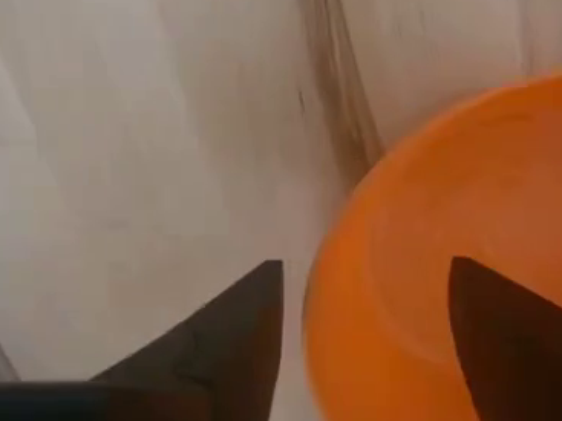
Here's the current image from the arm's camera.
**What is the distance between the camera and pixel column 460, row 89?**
13.0 cm

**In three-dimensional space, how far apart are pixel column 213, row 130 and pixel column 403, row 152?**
5.4 cm

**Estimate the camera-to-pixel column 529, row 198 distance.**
13.0 cm

